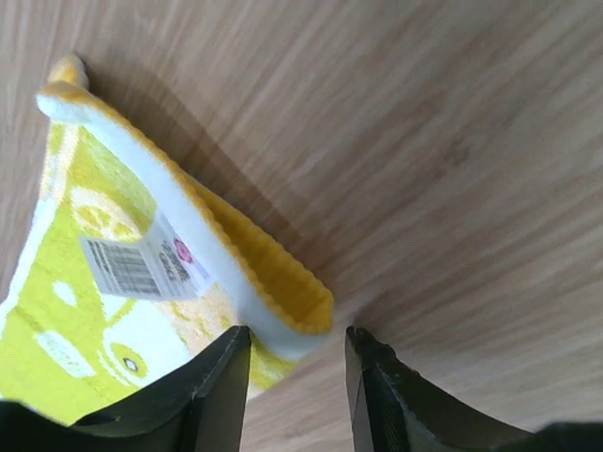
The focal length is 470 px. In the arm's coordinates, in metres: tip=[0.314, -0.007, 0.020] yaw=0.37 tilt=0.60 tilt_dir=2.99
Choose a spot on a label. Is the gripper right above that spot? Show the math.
Label: at (154, 266)
Going straight down, the gripper lands at: (296, 339)
Error right in the image ≈ -0.060 m
Error up in the image ≈ 0.009 m
Image right, in the arm's axes = (cos(yaw), sin(yaw)) = (cos(0.37), sin(0.37)) = (0.932, 0.362)
Image up, in the arm's axes = (-sin(yaw), cos(yaw)) = (-0.362, 0.932)
Move = error right × image right + error up × image up = -0.060 × (0.932, 0.362) + 0.009 × (-0.362, 0.932) = (-0.059, -0.013) m
Goal = tip + move = (0.314, -0.007) + (-0.059, -0.013) = (0.255, -0.020) m
Length of the move = √((-0.059)² + (-0.013)²) = 0.060 m
Lined up (within 0.02 m)? 0.060 ≥ 0.02, so no
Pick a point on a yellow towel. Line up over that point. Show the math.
Yellow towel: at (72, 348)
Going straight down, the gripper lands at: (296, 339)
Error right in the image ≈ -0.146 m
Error up in the image ≈ -0.073 m
Image right, in the arm's axes = (cos(yaw), sin(yaw)) = (cos(0.37), sin(0.37)) = (0.932, 0.362)
Image up, in the arm's axes = (-sin(yaw), cos(yaw)) = (-0.362, 0.932)
Move = error right × image right + error up × image up = -0.146 × (0.932, 0.362) + (-0.073) × (-0.362, 0.932) = (-0.110, -0.121) m
Goal = tip + move = (0.314, -0.007) + (-0.110, -0.121) = (0.204, -0.128) m
Length of the move = √((-0.110)² + (-0.121)²) = 0.164 m
Already lined up (within 0.02 m)? 0.164 ≥ 0.02, so no
